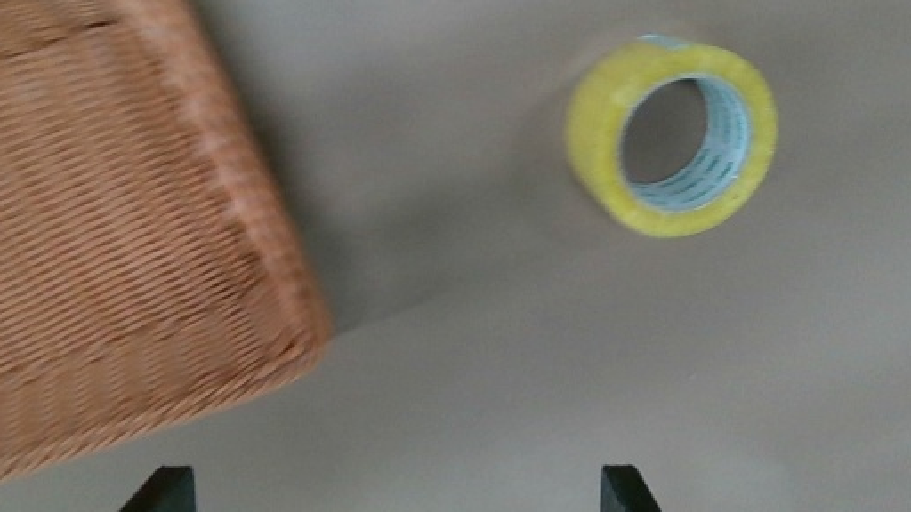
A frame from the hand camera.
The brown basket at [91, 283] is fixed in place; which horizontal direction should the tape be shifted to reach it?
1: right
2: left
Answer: 2
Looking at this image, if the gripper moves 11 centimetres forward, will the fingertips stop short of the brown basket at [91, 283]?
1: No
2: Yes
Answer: 2
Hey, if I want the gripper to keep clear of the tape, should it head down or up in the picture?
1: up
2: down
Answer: 2
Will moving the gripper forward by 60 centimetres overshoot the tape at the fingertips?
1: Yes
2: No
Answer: 1
